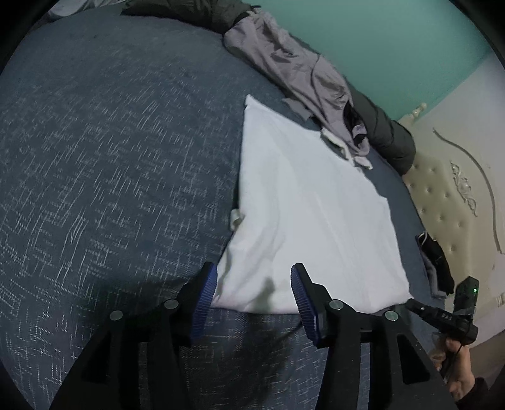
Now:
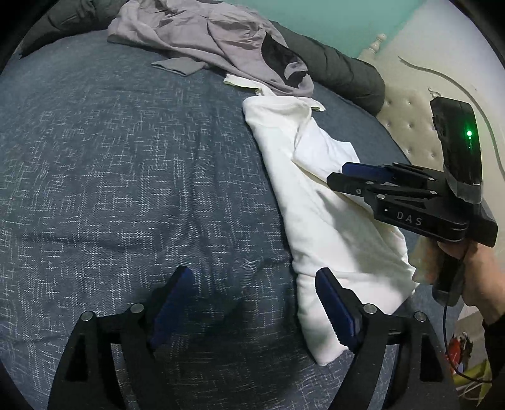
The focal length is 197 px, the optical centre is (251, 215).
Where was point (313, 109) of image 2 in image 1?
[365, 167]
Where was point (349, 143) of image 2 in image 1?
[385, 199]
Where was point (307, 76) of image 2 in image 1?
[365, 139]
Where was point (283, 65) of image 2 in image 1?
[351, 125]
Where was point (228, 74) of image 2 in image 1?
[323, 127]
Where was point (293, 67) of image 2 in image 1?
[357, 129]
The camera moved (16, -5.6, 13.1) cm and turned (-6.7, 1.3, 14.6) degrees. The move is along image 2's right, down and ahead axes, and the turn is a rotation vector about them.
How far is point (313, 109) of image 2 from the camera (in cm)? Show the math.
In image 1: (365, 167)
Lens distortion: too large to triangulate
Estimated depth ≈ 42.5 cm
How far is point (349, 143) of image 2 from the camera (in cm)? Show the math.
In image 1: (385, 199)
Lens distortion: too large to triangulate
Estimated depth ≈ 36.4 cm
